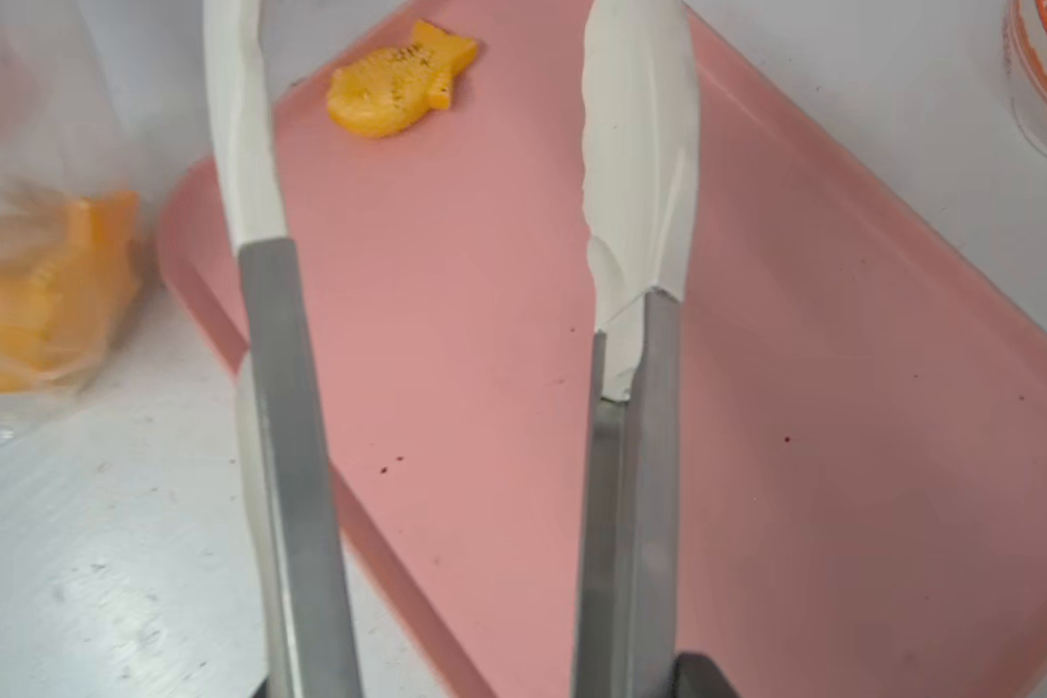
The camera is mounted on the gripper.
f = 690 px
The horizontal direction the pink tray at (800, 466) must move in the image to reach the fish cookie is left.
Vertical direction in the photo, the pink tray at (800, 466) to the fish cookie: up.
